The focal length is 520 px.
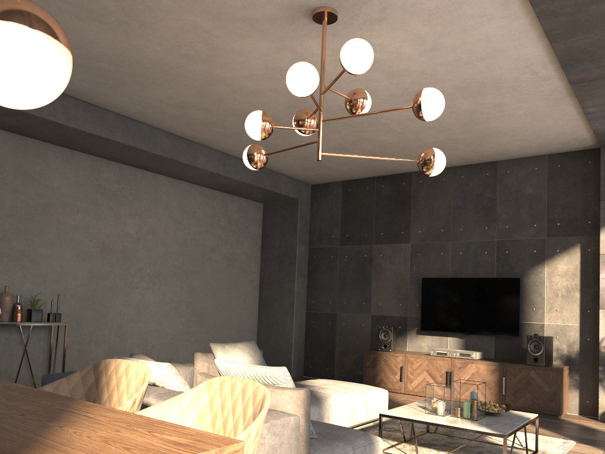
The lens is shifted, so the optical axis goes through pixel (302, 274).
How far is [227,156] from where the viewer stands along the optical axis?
22.5 feet

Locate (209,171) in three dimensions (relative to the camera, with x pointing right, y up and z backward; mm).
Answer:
(-1179, 1313, -6609)

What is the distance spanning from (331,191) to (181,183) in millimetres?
2325

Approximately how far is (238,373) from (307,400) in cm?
48

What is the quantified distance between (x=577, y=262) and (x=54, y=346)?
5.99 meters

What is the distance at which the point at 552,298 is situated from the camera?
6.15 metres

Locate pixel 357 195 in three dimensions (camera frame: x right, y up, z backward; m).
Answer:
(0.83, 1.19, -7.86)

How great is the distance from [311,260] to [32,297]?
4147 millimetres

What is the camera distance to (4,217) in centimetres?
532

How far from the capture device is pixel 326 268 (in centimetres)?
809

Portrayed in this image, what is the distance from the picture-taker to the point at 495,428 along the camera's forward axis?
11.7 ft

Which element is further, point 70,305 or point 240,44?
point 70,305

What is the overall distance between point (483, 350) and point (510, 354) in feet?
1.06

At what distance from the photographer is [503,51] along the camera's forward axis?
153 inches

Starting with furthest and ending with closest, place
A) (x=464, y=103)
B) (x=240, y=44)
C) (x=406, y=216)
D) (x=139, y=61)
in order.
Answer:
(x=406, y=216)
(x=464, y=103)
(x=139, y=61)
(x=240, y=44)

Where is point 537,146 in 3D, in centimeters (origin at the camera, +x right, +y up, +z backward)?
(273, 148, -605)

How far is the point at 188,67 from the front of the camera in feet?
14.4

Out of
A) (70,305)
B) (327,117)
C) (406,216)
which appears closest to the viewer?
(327,117)

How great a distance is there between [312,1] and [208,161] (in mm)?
3475

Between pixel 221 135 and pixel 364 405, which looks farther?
pixel 221 135

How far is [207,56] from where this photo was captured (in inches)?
164

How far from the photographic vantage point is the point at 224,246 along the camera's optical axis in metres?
7.85

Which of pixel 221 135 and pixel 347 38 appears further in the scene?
pixel 221 135
